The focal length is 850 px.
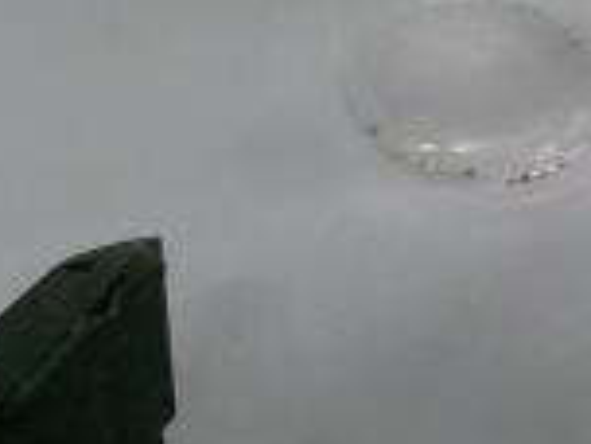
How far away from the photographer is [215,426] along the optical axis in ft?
0.402

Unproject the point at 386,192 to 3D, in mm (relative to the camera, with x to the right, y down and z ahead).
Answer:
(16, -5, 144)

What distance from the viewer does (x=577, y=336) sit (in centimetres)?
12.6

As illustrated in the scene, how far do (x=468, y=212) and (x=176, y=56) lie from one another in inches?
2.52

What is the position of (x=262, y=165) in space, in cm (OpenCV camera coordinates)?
(-0.5, -1.0, 14.8)

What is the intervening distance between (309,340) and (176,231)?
0.030 metres

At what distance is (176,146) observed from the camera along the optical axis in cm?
15.2

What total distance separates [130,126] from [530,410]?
0.085m

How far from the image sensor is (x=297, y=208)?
0.143 meters

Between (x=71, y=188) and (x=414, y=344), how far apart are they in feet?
0.211

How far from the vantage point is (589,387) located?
0.121 meters

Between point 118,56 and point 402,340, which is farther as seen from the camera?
point 118,56

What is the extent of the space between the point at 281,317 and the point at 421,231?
0.027m

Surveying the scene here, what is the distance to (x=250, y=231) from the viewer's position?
0.141 metres

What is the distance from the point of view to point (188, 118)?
0.510 ft

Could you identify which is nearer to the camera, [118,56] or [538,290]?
[538,290]

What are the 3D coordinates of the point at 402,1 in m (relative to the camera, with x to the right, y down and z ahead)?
(0.015, -0.030, 0.115)

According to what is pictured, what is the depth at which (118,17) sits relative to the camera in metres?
0.172

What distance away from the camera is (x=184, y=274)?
13.7 cm

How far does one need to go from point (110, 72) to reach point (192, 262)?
0.151ft
